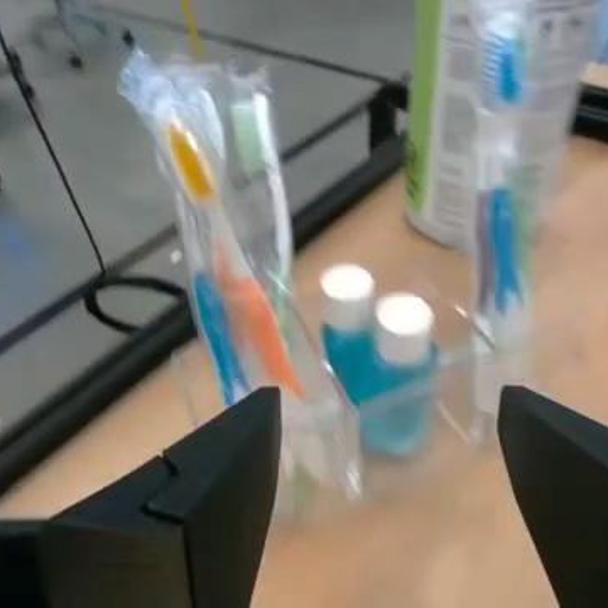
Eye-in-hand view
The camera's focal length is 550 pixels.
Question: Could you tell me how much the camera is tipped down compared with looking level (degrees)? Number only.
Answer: 44

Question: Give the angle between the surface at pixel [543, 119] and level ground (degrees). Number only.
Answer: 89

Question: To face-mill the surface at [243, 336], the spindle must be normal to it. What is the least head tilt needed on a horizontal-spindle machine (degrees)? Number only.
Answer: 28

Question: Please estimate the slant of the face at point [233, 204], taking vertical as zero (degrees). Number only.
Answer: 8

